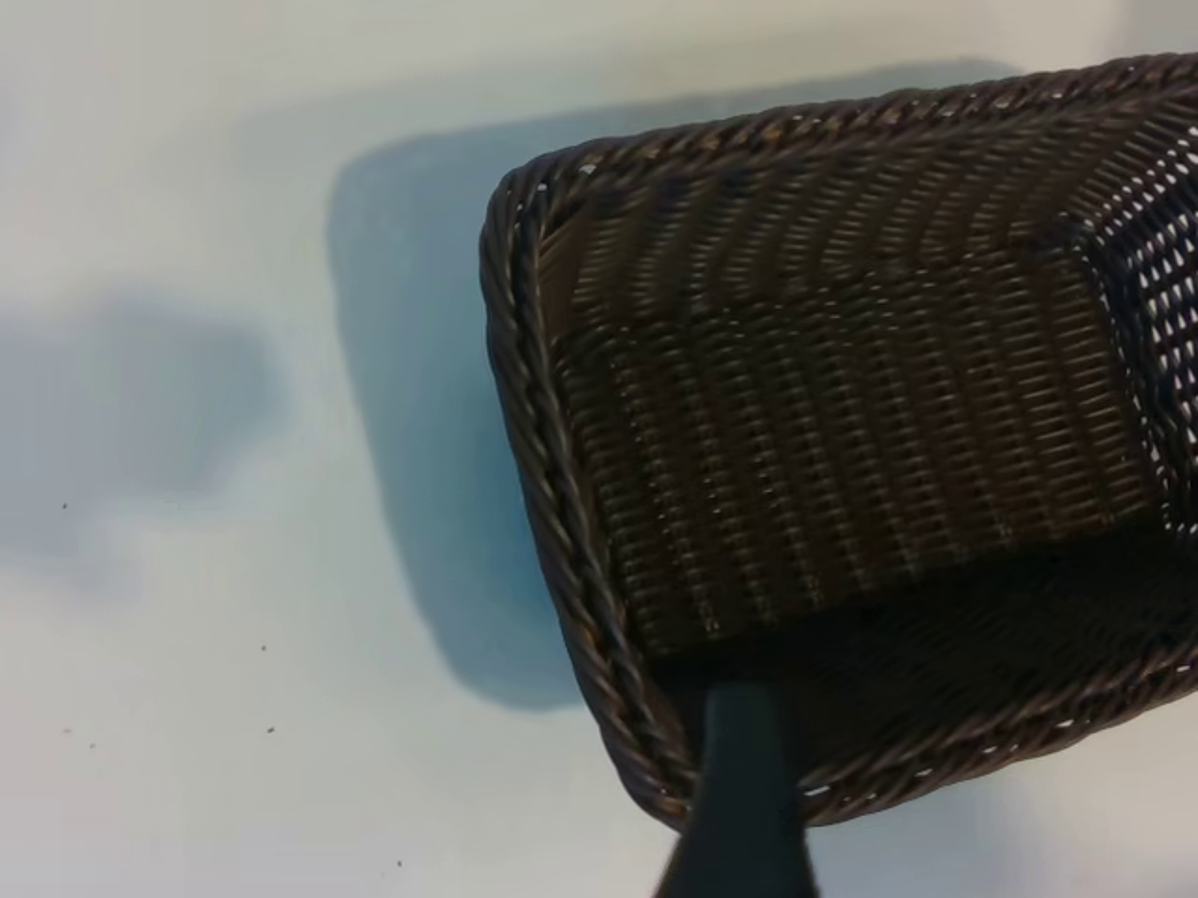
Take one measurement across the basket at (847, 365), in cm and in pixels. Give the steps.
Real span ≈ 16.0 cm
Opposite edges: (829, 105), (926, 792)
Span in pixels = √((926 − 829)² + (792 − 105)²) = 694 px
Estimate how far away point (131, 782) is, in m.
0.216
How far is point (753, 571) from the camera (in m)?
0.259
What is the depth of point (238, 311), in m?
0.245
